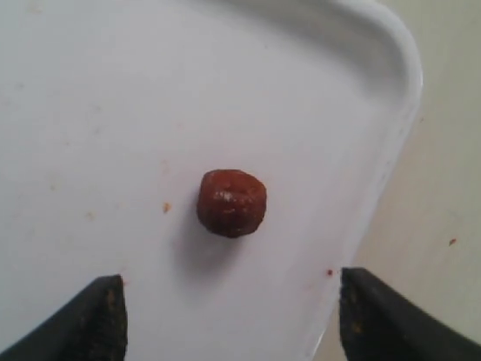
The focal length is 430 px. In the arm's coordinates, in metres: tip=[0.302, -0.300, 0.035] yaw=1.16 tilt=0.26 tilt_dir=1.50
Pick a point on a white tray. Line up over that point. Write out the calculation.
White tray: at (52, 104)
Going straight down, the gripper lands at: (201, 244)
Error right in the picture ≈ -0.047 m
Error up in the picture ≈ 0.051 m
Picture right, in the arm's axes = (cos(yaw), sin(yaw)) = (cos(1.16), sin(1.16)) = (0.399, 0.917)
Picture up, in the arm's axes = (-sin(yaw), cos(yaw)) = (-0.917, 0.399)
Move = error right * picture right + error up * picture up = -0.047 * (0.399, 0.917) + 0.051 * (-0.917, 0.399) = (-0.066, -0.023) m
New position = tip + move = (0.302, -0.300) + (-0.066, -0.023) = (0.236, -0.323) m
Length of the move = sqrt((-0.066)^2 + (-0.023)^2) = 0.070 m
Already lined up (within 0.02 m)? 0.070 >= 0.02, so no
